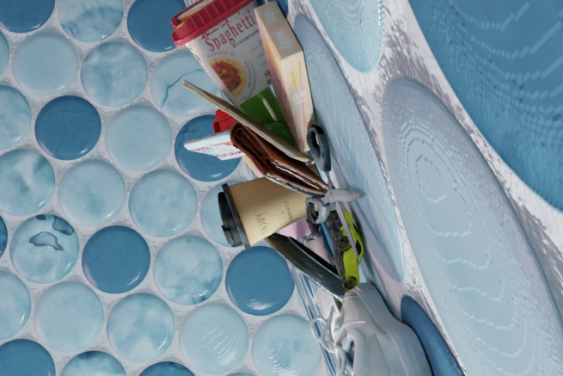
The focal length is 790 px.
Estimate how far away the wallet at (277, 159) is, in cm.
98.0
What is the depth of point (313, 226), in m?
1.23
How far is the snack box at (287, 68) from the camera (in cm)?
86.3
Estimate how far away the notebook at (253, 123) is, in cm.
92.5
